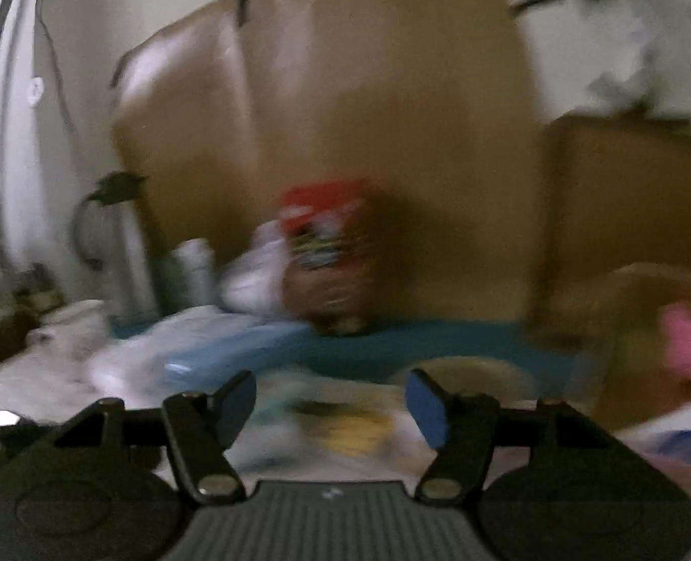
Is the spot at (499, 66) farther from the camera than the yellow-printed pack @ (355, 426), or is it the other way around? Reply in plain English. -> The spot at (499, 66), it's more distant.
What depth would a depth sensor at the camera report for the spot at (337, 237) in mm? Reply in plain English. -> Roughly 416 mm from the viewpoint.
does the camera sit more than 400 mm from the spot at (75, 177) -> Yes.
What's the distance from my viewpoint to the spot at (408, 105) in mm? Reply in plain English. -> Depth: 425 mm.
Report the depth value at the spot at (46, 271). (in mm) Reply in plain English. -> I'd say 623 mm.
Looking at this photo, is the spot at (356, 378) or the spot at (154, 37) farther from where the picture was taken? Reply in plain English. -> The more distant is the spot at (154, 37).
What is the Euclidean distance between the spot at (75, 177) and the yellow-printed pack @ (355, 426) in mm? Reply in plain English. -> It's about 798 mm.
